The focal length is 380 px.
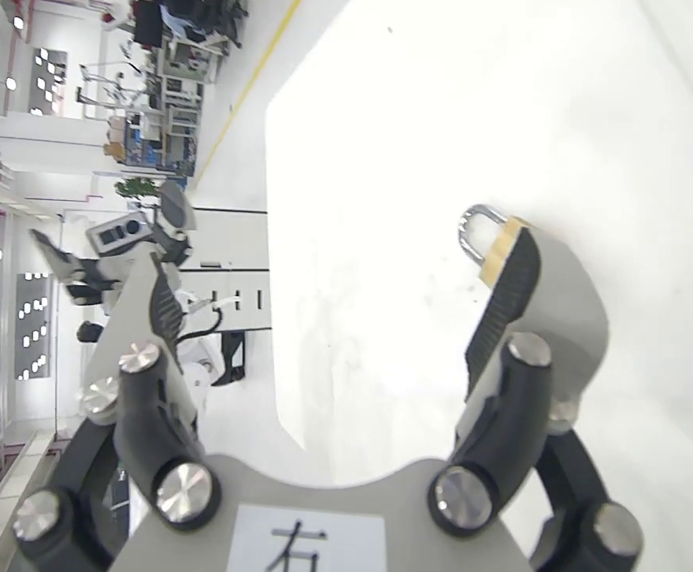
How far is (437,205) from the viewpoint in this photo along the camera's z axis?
31.6 centimetres

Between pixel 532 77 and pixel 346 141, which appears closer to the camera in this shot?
pixel 532 77

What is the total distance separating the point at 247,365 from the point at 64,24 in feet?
22.162

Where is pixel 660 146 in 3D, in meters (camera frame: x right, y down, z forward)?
(0.151, -0.067, 0.182)

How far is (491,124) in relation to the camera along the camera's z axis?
261 mm

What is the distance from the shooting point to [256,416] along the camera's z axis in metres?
3.197

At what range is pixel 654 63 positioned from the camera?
0.579 feet

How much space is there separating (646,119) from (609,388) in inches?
5.53

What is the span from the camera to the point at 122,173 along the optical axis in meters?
6.145

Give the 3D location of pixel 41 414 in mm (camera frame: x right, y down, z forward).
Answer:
(-5711, 2462, 6706)

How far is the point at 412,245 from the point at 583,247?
0.148 m

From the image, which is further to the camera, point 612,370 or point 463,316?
point 463,316

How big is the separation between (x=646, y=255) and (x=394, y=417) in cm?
27.4

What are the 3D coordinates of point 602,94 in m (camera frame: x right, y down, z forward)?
(0.137, -0.102, 0.199)

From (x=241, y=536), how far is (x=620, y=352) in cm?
21.8

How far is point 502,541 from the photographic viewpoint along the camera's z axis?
0.240 feet

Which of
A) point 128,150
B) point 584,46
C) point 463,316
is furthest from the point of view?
point 128,150

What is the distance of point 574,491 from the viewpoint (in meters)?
0.091

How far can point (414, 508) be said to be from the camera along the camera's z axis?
7.4cm

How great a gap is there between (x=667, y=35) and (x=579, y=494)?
0.207 meters

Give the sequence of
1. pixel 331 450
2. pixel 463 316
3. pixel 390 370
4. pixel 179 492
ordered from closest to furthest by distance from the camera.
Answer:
pixel 179 492 < pixel 463 316 < pixel 390 370 < pixel 331 450

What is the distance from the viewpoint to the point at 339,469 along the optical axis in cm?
53.3

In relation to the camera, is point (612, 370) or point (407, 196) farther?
point (407, 196)
